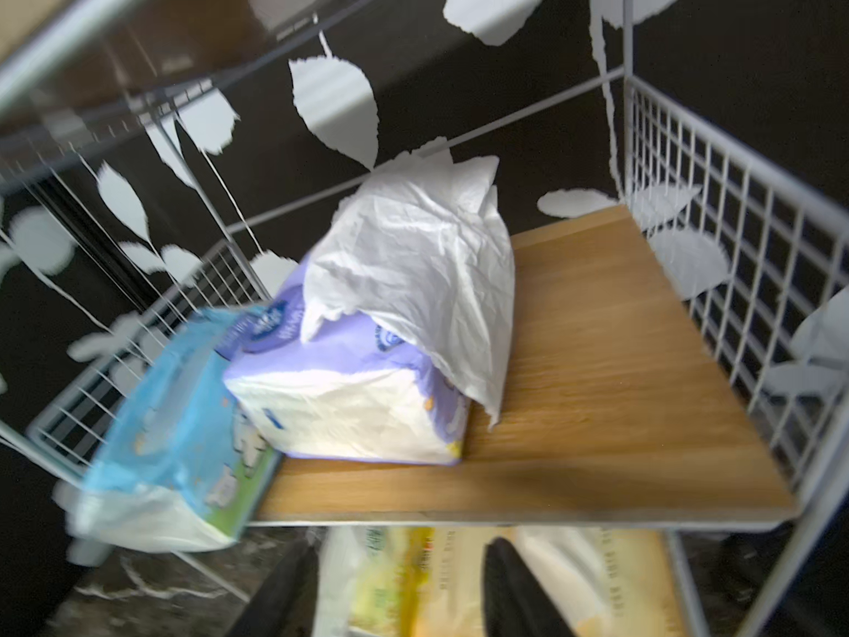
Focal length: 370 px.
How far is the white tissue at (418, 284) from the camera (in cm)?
15.7
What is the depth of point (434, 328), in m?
0.13
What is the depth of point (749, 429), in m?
0.12
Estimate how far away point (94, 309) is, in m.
0.61
